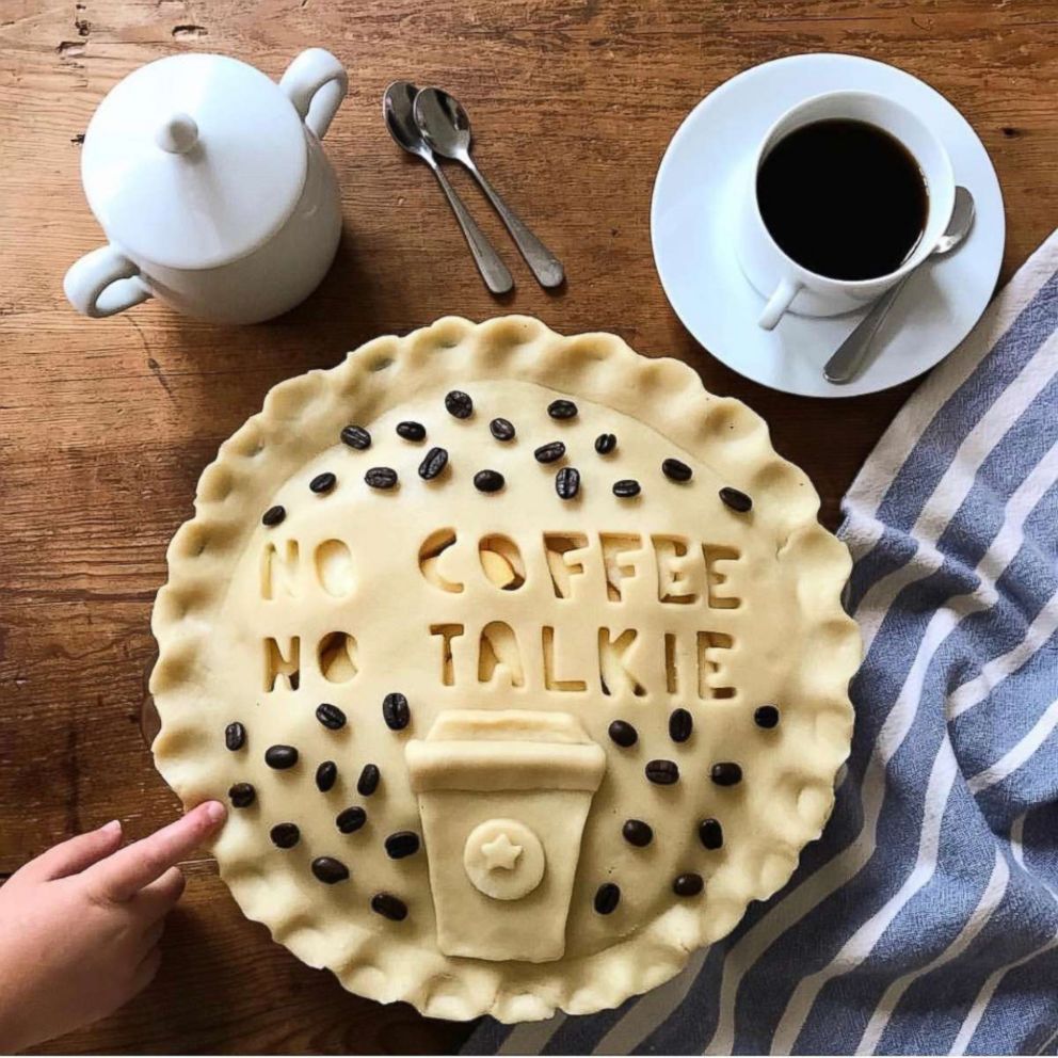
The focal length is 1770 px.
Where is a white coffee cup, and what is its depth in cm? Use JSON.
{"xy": [824, 288], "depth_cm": 72.3}
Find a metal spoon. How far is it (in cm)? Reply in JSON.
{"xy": [420, 147], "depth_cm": 79.2}
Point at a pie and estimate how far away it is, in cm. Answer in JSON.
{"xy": [502, 668], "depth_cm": 67.5}
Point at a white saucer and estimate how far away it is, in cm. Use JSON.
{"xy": [711, 227], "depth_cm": 77.0}
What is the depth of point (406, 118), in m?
0.790
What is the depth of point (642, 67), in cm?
80.0
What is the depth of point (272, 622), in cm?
69.2
